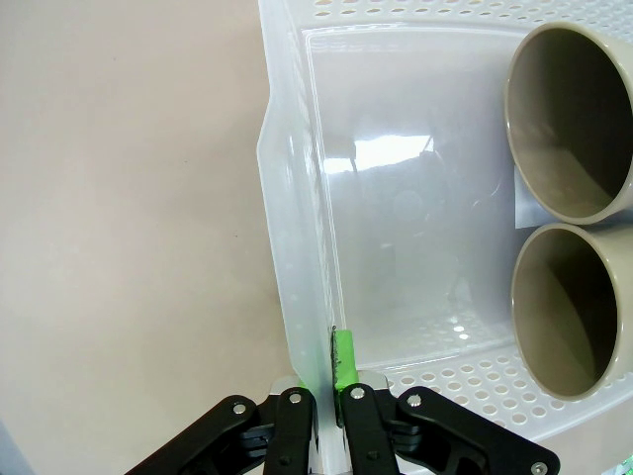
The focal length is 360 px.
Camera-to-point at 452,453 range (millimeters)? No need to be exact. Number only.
79
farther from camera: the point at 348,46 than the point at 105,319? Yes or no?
No
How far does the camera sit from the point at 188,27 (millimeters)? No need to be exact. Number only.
176
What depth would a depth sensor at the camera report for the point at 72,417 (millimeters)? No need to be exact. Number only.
256
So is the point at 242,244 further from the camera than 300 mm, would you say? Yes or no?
No
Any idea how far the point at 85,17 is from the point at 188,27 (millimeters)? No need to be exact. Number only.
89
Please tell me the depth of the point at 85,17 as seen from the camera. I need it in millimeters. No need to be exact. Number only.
175
